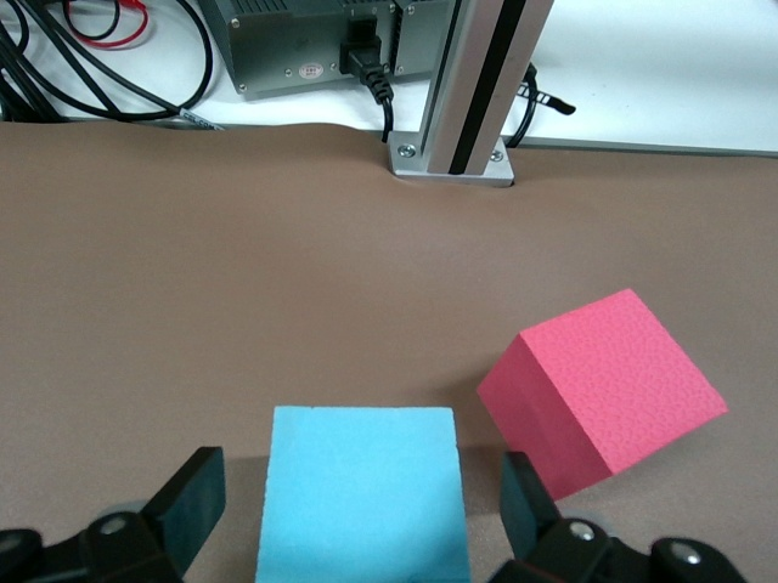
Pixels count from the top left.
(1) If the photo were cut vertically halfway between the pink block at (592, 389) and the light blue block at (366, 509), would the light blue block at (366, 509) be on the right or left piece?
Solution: left
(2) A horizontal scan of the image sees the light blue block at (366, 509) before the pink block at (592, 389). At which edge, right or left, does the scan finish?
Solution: right
